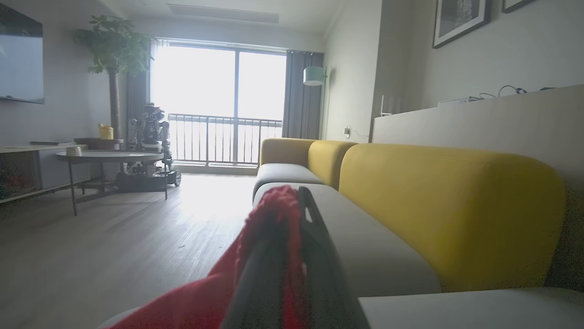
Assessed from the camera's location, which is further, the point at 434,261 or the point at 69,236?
the point at 69,236

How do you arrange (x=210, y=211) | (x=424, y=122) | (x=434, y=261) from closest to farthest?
(x=434, y=261) → (x=424, y=122) → (x=210, y=211)

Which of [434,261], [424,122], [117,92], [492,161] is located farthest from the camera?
[117,92]

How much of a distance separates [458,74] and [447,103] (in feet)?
1.365

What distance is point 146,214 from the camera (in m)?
1.836

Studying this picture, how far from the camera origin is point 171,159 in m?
2.860

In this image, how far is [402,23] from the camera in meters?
1.808

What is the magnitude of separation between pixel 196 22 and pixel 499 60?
3946mm

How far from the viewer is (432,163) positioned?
77.9 cm

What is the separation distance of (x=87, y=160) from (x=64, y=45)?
1654 mm

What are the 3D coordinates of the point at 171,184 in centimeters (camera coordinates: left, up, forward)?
(156.0, -13.2, 286.3)

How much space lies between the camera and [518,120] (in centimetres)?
76.1

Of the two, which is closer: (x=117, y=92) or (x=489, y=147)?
(x=489, y=147)

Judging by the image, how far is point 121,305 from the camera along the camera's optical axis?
863mm

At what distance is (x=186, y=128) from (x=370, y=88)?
3.183 m

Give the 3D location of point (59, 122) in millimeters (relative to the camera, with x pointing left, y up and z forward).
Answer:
(2481, 558, 2257)

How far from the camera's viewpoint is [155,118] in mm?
2671

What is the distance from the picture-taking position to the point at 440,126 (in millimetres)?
1159

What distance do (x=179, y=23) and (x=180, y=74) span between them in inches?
29.97

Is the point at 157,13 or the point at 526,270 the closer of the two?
the point at 526,270

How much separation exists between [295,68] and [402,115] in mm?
2723

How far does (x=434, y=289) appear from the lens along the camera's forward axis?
0.638m

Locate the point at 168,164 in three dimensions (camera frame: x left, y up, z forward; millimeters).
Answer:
(1554, 124, 2786)
